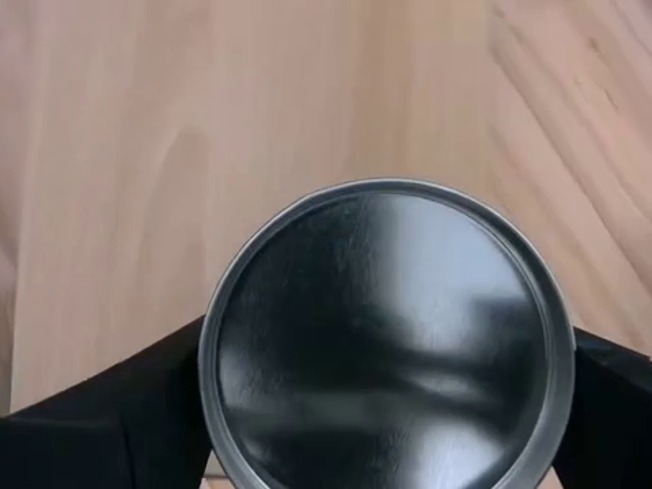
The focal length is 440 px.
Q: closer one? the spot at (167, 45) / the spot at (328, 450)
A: In this photo, of the spot at (167, 45) and the spot at (328, 450), the one closer to the camera is the spot at (328, 450).
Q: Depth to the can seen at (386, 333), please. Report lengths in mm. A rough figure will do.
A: Looking through the camera, the can seen at (386, 333) is about 79 mm away.
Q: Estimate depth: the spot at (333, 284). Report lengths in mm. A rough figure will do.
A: The spot at (333, 284) has a depth from the camera of 80 mm.
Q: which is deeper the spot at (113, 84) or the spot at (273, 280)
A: Of the spot at (113, 84) and the spot at (273, 280), the one sitting further away is the spot at (113, 84).
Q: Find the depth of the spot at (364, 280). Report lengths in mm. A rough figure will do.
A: The camera is separated from the spot at (364, 280) by 80 mm.
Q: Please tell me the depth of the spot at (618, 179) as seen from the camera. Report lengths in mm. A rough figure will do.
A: Seen from the camera, the spot at (618, 179) lies at a depth of 313 mm.
